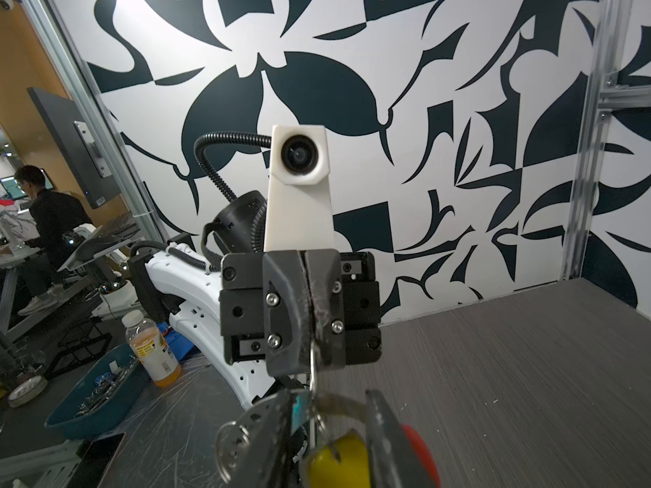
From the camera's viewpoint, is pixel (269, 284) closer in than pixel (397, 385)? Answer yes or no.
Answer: Yes
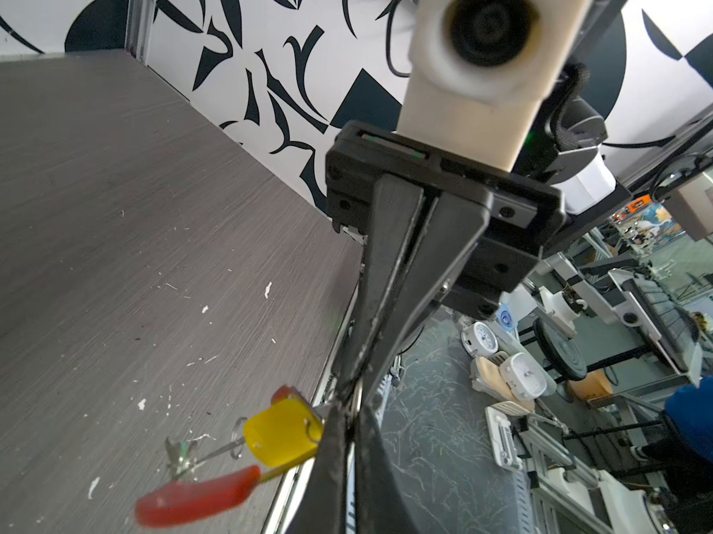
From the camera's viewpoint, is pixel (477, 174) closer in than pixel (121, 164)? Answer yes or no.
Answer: Yes
